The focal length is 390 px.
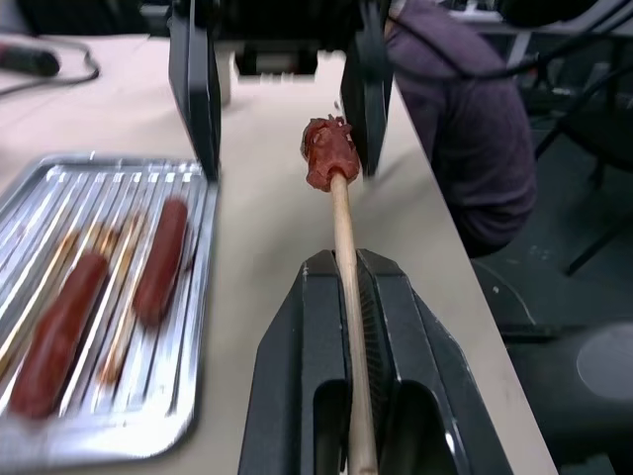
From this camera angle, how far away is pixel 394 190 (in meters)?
0.30

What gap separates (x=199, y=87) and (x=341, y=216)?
66mm

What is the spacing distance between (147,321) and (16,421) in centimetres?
6.1

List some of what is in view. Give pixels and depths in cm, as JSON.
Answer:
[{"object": "wooden skewer", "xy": [345, 247], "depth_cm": 9.5}]

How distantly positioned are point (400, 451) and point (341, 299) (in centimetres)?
2.7

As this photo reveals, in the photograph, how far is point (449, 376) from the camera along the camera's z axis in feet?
0.20

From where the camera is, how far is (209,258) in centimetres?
22.6

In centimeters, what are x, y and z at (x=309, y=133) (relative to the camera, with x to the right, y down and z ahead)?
(-0.3, -4.2, 15.5)

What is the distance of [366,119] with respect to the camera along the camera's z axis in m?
0.14

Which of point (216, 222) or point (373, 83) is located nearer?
point (373, 83)

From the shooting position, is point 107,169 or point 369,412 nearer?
point 369,412

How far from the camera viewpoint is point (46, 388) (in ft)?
0.52

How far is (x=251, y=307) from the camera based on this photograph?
0.20 meters

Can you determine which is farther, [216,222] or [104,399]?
[216,222]

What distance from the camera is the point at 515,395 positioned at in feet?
0.57

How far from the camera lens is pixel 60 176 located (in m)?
0.30

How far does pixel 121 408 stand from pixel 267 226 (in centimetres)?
13.6

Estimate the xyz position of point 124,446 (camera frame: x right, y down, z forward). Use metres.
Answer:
(-0.073, 0.078, 0.146)
